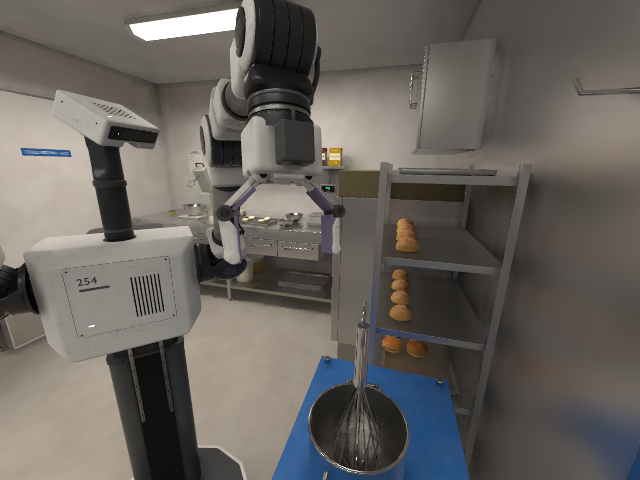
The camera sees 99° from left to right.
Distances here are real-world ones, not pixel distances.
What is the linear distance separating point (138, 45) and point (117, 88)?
93.1 centimetres

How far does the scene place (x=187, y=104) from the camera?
3.463 metres

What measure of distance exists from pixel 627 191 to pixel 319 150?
1.949 ft

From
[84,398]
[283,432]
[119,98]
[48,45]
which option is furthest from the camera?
[119,98]

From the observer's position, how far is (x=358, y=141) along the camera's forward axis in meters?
3.026

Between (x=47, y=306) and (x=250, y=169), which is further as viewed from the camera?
(x=47, y=306)

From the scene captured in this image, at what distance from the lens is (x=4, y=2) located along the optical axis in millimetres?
1749

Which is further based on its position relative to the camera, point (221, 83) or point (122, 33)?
point (122, 33)

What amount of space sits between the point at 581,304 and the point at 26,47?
384.0cm

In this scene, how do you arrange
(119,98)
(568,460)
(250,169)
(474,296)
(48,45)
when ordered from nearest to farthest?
(250,169)
(568,460)
(474,296)
(48,45)
(119,98)

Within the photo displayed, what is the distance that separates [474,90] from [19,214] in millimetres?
3380

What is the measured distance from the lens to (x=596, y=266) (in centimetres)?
55.2

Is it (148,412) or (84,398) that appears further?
(84,398)

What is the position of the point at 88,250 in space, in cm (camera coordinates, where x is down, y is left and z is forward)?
(2.4, 52.4, 62.2)

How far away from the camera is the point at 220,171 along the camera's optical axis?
0.568 meters

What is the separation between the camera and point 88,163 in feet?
8.874

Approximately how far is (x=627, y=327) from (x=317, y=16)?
7.341ft

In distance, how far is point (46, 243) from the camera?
2.102ft

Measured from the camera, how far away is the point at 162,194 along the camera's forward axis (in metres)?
3.714

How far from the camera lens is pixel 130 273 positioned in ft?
2.130

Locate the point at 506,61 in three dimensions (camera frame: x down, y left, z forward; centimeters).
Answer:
(-75.1, -78.5, 115.6)

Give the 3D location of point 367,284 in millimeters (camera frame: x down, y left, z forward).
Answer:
(292, -312, 1804)

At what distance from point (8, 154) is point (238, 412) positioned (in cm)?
263.7
